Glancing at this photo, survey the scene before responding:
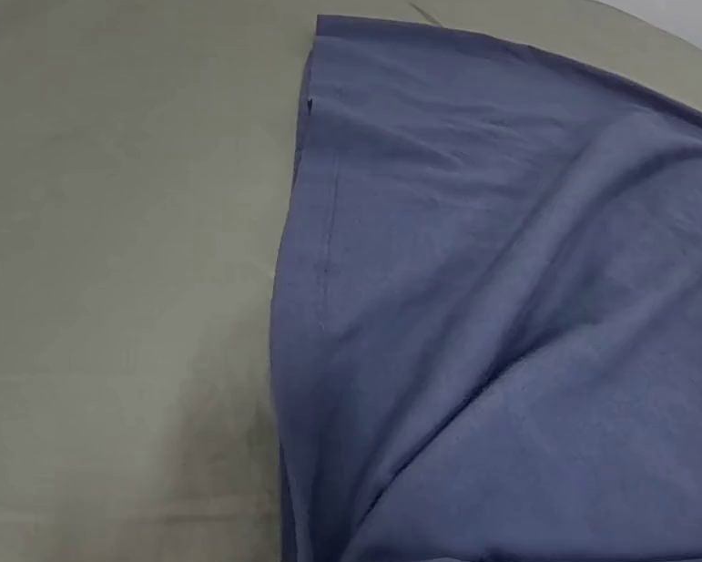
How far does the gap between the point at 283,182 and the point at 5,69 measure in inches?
11.32

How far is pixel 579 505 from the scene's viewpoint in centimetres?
14.4

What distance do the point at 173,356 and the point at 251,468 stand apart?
50mm

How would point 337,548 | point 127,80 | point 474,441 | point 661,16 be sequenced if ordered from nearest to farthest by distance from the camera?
point 337,548 < point 474,441 < point 127,80 < point 661,16

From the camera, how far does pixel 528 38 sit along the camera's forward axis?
0.499m

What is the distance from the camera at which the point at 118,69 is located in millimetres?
332

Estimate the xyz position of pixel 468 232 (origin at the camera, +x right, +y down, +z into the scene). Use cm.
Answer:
(5.2, -2.3, 23.2)

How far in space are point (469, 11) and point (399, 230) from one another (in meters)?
0.441

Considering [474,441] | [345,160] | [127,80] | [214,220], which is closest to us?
[474,441]

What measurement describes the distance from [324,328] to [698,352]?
0.170 meters

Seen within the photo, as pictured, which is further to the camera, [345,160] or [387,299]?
[345,160]

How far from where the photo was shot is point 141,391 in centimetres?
15.7

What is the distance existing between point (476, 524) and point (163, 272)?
0.477 feet

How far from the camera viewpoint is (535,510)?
140mm

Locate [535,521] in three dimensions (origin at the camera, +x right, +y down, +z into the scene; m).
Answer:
(0.057, 0.070, 0.138)

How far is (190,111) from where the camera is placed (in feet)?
0.949

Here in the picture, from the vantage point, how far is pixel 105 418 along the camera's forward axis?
5.82 inches

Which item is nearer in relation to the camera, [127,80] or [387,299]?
[387,299]

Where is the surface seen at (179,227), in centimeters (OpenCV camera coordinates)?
(-7.2, -2.5, 21.5)

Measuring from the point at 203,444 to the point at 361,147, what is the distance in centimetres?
18.0

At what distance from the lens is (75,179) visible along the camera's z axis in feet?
0.770

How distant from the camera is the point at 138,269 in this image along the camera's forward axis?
0.195m
